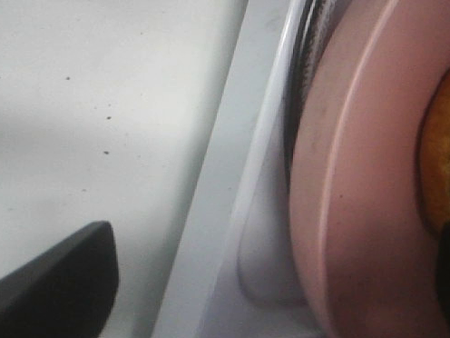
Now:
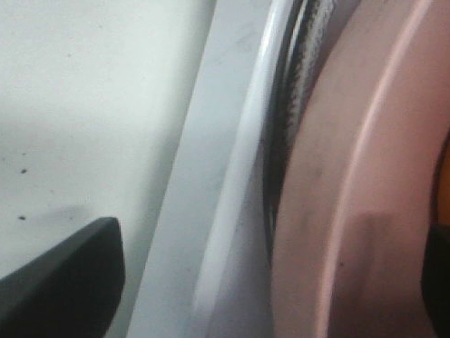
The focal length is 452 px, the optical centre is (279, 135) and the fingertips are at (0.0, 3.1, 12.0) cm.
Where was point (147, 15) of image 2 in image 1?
[194, 6]
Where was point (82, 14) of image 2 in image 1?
[148, 2]
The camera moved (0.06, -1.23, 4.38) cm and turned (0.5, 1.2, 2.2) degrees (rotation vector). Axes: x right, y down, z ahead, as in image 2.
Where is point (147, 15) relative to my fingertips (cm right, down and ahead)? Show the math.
Match in image 1: (194, 6)
Lens distortion: small
With the camera's turn undone = (194, 6) rotated by (-0.5, -1.2, -2.2) degrees = (180, 13)
Disparity in x = 180 - 147 = 33 px
Pixels from centre = 180 - 279 = -99 px
Depth = (focal length * move right - pixels from centre * move ahead) / disparity = (452 * 0.06 - (-99) * 4.38) / 33 = (27.12 - (-433.62)) / 33 = 460.74 / 33 = 14.0 cm
Right of the camera = (x - centre x) * depth / focal length = (147 - 279) * 14.0 / 452 = -4.1 cm
Down from the camera = (y - centre y) * depth / focal length = (15 - 135) * 14.0 / 452 = -3.7 cm
Offset = (right, down, depth) - fingertips = (-4.1, -3.7, 14.0) - (0.0, 3.1, 12.0) = (-4.1, -6.8, 2.0) cm
Between the fingers? no
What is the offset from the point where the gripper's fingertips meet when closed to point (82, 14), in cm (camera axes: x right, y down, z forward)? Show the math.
Match in image 1: (148, 2)
Lens distortion: small
With the camera's turn undone = (148, 2) rotated by (-0.5, -1.2, -2.2) degrees = (133, 11)
Disparity in x = 133 - 82 = 51 px
Pixels from centre = 133 - 279 = -146 px
Depth = (focal length * move right - pixels from centre * move ahead) / disparity = (452 * 0.06 - (-146) * 4.38) / 51 = (27.12 - (-639.48)) / 51 = 666.6 / 51 = 13.1 cm
Right of the camera = (x - centre x) * depth / focal length = (82 - 279) * 13.1 / 452 = -5.7 cm
Down from the camera = (y - centre y) * depth / focal length = (14 - 135) * 13.1 / 452 = -3.5 cm
Offset = (right, down, depth) - fingertips = (-5.7, -3.5, 13.1) - (0.0, 3.1, 12.0) = (-5.7, -6.6, 1.1) cm
Between the fingers? no
